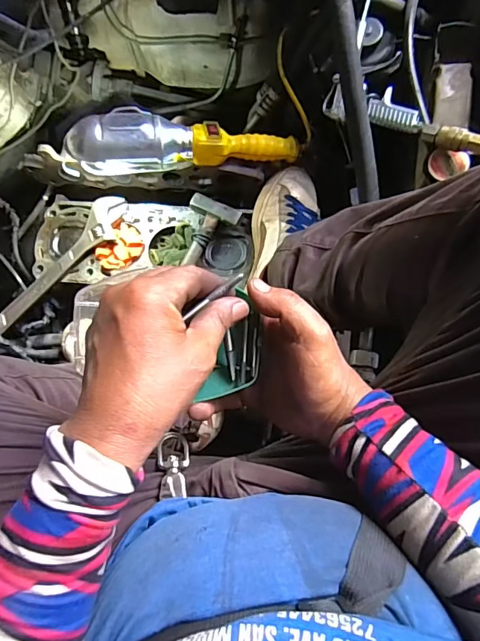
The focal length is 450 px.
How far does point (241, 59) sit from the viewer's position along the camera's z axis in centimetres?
79.2

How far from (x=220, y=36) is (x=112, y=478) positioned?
2.458ft

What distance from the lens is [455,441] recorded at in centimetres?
32.7

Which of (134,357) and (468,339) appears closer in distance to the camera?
(134,357)

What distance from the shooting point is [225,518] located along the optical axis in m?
0.295

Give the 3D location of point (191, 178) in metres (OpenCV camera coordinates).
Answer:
(-0.074, -0.214, 0.683)

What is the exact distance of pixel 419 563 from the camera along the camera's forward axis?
27.8cm

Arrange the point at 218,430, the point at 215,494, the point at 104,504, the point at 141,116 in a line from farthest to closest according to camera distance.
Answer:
the point at 218,430 > the point at 141,116 > the point at 215,494 > the point at 104,504

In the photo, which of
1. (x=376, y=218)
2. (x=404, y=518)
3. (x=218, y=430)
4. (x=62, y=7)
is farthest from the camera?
(x=62, y=7)

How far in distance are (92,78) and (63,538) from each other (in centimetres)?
79.8

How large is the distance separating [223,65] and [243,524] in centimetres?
77.5

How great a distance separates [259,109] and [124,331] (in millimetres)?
542

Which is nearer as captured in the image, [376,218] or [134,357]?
[134,357]

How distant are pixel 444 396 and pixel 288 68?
52.1cm

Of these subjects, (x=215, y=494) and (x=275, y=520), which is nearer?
(x=275, y=520)

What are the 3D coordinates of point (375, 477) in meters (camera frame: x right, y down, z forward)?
(0.088, 0.103, 0.299)

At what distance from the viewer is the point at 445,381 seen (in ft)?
0.994

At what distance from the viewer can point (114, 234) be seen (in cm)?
70.7

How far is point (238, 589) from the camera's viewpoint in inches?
9.83

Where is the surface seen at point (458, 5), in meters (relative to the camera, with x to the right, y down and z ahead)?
(0.298, -0.429, 0.618)

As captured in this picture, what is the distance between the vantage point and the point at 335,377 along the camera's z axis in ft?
1.027

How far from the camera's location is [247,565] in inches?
10.23

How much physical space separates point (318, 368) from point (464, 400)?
0.333ft
